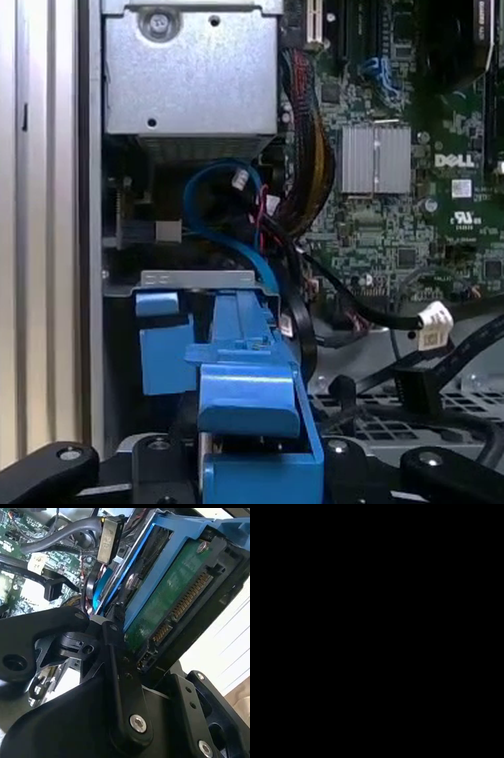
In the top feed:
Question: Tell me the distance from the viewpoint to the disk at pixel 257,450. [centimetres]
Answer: 11.3 cm

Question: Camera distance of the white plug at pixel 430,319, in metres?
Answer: 0.228 m

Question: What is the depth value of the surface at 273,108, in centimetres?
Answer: 19.5 cm

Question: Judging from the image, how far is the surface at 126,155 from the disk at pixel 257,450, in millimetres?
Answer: 144 mm

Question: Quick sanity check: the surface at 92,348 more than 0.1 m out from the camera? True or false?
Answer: true

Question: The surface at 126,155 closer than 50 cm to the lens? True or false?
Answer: true

